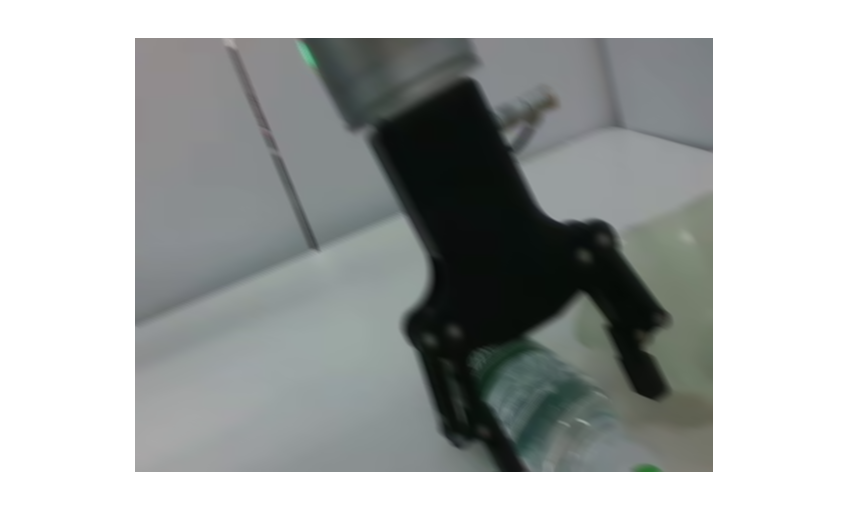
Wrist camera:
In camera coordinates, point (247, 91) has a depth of 32.4 inches.
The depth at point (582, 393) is 16.5 inches.
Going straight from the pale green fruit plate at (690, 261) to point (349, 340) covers 10.4 inches.
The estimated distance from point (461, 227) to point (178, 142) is 21.8 inches.
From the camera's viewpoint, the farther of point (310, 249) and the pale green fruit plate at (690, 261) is point (310, 249).
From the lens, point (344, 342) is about 26.0 inches away.
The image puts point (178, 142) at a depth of 31.8 inches.
